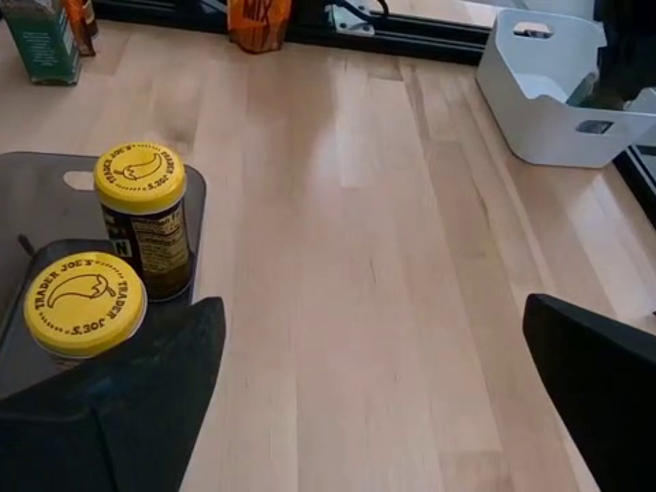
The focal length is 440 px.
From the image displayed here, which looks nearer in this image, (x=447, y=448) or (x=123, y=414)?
(x=123, y=414)

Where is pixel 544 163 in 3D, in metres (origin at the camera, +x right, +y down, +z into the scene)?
(0.242, -0.092, 0.492)

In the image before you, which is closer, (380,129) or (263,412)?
(263,412)

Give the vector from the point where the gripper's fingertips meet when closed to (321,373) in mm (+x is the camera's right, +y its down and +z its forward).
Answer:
(-15, 72, 204)

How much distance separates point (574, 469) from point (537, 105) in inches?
13.27

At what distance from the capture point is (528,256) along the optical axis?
1.354 ft

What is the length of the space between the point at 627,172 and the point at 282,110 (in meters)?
0.400

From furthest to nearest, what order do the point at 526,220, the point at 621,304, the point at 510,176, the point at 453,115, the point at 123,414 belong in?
the point at 453,115
the point at 510,176
the point at 526,220
the point at 621,304
the point at 123,414

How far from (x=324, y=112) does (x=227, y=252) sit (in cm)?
21.4

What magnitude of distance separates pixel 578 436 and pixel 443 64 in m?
0.589

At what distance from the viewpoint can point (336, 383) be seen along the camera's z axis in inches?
12.24

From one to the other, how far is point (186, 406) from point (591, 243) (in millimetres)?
452

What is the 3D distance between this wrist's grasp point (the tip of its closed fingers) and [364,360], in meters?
0.226

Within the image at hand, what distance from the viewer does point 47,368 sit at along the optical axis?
0.925 ft

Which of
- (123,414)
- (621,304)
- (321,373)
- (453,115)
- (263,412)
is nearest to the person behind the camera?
(123,414)

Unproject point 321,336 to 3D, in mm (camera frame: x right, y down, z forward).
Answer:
(-5, 67, 329)

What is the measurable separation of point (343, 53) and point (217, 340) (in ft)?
1.751

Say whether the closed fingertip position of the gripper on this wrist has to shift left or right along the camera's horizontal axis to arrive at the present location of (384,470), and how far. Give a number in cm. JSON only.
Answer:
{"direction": "right", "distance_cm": 2.6}

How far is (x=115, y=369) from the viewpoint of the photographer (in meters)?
0.067

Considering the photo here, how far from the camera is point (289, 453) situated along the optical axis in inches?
10.99

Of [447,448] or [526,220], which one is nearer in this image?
[447,448]

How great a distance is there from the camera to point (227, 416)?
0.286 meters

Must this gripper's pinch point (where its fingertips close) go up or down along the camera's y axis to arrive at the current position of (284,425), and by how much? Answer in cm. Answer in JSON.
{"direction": "down", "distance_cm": 9.9}

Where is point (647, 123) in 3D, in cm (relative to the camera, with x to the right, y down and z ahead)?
(32.9, -12.6, 45.2)

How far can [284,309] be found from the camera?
33.8cm

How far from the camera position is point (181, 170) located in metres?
0.253

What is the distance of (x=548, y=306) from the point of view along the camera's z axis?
0.322 feet
